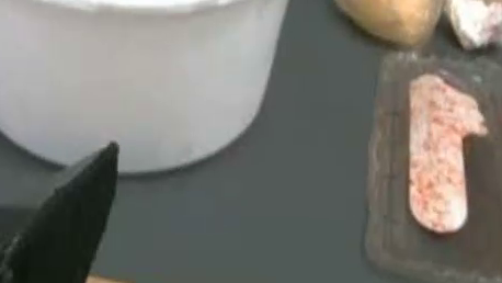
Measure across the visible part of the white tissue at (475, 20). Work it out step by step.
Actual size ≈ 4.4 cm
Opposite edges: (464, 47), (484, 0)
Size in the image = sqrt((484 - 464)^2 + (47 - 0)^2) = 51 px
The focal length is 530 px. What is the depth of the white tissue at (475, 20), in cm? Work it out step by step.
Distance = focal length * actual size / size in the image = 530 * 4.4 / 51 = 45.7 cm
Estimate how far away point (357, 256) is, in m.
0.30
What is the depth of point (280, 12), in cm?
32.0
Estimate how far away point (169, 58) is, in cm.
26.6
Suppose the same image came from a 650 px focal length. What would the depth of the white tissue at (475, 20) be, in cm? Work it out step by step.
Distance = focal length * actual size / size in the image = 650 * 4.4 / 51 = 56.1 cm
